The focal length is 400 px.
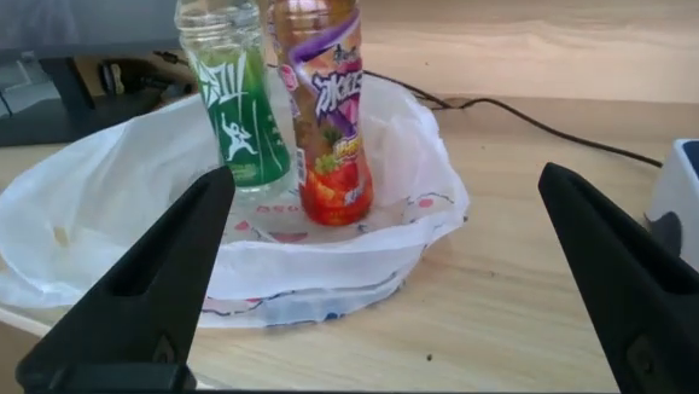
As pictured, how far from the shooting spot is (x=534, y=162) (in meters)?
0.402

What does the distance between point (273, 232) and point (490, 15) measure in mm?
402

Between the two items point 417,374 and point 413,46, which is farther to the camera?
point 413,46

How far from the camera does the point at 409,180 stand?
0.322 meters

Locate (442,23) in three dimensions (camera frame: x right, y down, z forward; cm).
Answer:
(12.7, -23.4, 53.8)

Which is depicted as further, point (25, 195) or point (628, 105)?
point (628, 105)

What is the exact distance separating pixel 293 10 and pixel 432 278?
202mm

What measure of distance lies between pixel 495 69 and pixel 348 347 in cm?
44.9

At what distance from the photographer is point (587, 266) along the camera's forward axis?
3.76 inches

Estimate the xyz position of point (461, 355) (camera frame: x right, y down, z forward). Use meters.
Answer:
(0.065, 0.092, 0.230)

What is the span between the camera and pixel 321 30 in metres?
0.256

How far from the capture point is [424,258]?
0.977 feet

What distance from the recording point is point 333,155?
0.306 meters

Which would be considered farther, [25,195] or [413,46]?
[413,46]

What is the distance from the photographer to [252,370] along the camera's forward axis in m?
0.238

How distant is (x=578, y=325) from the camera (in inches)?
9.34

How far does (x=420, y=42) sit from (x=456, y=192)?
35.8 cm

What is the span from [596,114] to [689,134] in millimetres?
95

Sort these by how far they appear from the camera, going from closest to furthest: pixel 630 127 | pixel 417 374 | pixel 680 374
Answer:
1. pixel 680 374
2. pixel 417 374
3. pixel 630 127

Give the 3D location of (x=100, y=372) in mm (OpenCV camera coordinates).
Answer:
(-38, 27, 62)

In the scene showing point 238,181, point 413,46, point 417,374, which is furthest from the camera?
point 413,46

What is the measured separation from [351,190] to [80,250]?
19.4cm

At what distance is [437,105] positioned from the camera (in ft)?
1.820
